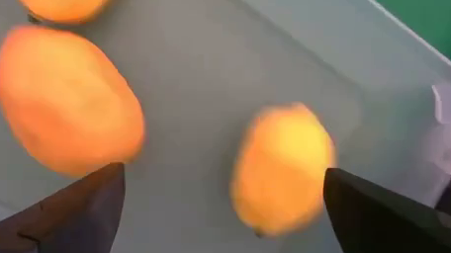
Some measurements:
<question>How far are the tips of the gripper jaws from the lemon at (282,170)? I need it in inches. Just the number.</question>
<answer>2.1</answer>
